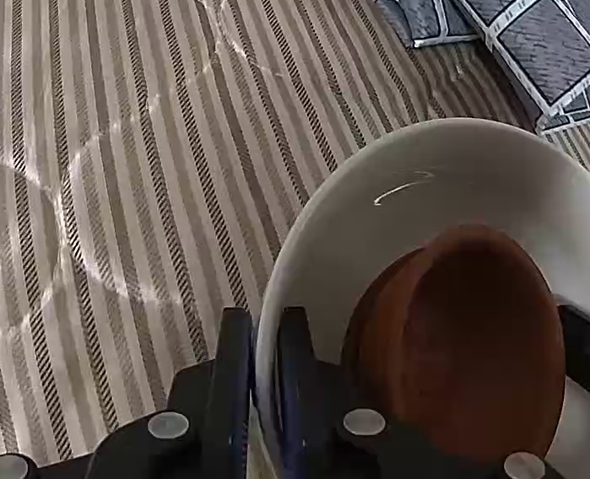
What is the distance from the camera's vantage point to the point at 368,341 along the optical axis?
0.118 m

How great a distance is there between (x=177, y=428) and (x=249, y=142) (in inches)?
5.00

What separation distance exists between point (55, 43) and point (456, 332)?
6.97 inches

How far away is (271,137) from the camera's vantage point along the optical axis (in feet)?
0.626

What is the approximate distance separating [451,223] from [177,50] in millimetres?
125

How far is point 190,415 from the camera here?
8.4 cm

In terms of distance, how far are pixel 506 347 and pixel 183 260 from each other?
0.335 ft

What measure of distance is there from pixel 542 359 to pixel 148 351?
11.6 centimetres

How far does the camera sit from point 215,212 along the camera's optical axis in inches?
6.82

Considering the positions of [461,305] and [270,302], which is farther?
[461,305]

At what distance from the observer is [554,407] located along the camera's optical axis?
0.127m

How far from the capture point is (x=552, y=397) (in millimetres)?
129

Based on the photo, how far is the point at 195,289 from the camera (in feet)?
0.529

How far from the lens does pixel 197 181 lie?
175 mm

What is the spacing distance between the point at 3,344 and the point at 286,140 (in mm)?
123

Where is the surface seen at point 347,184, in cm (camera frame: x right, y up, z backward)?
(1.2, 1.2, -11.7)

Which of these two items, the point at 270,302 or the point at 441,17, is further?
the point at 441,17

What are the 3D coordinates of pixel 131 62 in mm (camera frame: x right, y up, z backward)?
(-63, 68, -185)

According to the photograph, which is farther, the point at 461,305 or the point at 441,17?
the point at 441,17

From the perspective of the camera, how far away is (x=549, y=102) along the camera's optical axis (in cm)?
19.2

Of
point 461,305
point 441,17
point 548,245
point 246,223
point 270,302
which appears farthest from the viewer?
point 441,17

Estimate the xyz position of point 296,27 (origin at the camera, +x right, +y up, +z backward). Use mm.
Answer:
(2, 93, -216)

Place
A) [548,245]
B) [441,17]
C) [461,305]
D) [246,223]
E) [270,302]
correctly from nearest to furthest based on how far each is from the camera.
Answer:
[270,302] < [461,305] < [548,245] < [246,223] < [441,17]
